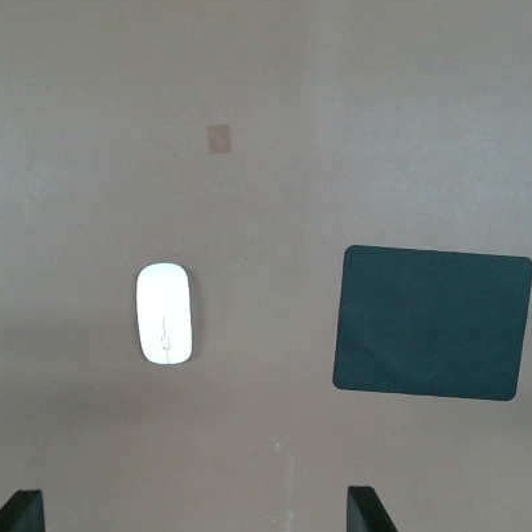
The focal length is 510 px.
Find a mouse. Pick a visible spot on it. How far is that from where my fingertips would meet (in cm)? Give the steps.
Where the fingertips would meet: at (198, 497), depth ≈ 16.4 cm
Mouse: at (163, 297), depth ≈ 56.1 cm
Forward = object depth − fingertip depth = 56.1 − 16.4 = 39.7 cm
Right of the fingertips ≈ -6.3 cm
Down from the fingertips ≈ -6.9 cm
Total distance = √(forward² + right² + down²) = √(39.7² + (-6.3)² + (-6.9)²) = 40.8 cm
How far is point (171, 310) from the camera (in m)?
0.56
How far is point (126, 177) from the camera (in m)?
0.56
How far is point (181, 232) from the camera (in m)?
0.56
